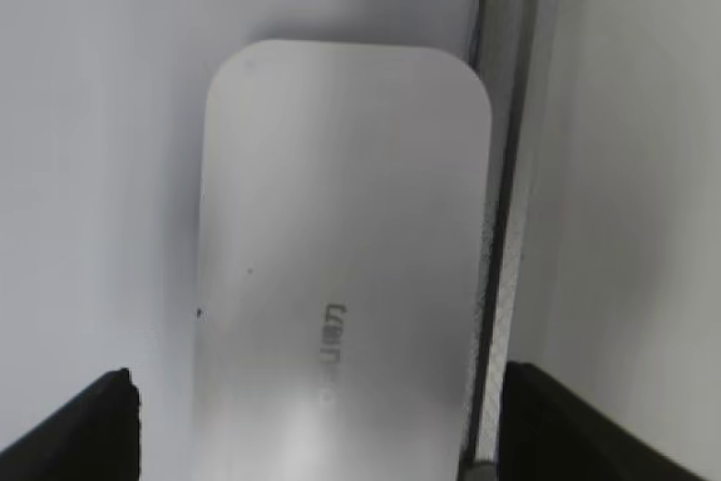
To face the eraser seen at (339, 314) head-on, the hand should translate 0.5 centimeters right and 1.0 centimeters up.
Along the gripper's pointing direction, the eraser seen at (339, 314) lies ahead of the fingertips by 2.0 centimeters.
